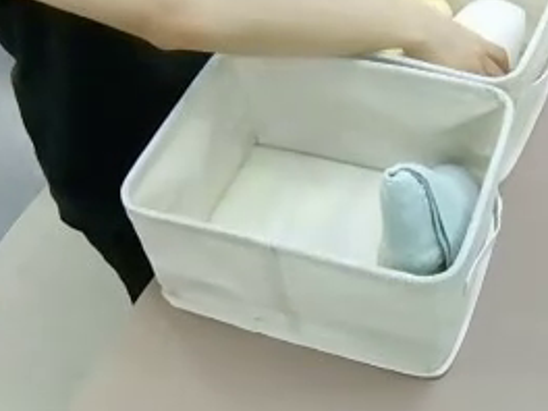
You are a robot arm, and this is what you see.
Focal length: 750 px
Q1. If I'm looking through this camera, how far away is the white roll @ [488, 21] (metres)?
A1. 0.759 m.

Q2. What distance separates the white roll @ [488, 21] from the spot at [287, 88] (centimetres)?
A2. 22.6 cm.

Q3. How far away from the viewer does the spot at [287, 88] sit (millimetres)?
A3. 734 mm.

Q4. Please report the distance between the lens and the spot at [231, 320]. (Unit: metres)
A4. 0.672 m.

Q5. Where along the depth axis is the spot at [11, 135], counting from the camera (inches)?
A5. 89.7 in.

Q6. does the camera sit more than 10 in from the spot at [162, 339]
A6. Yep.

